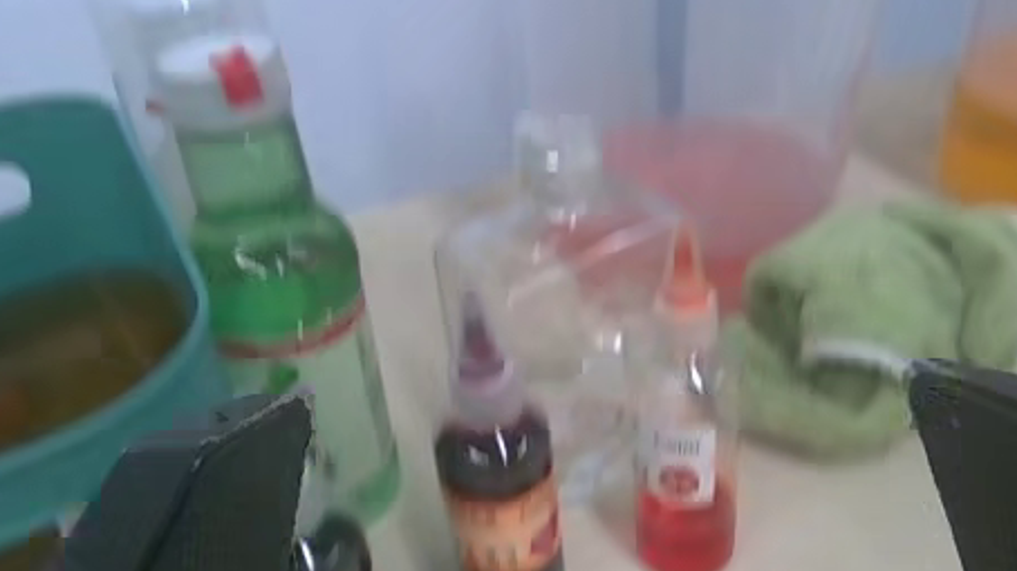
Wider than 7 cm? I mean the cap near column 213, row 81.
nope
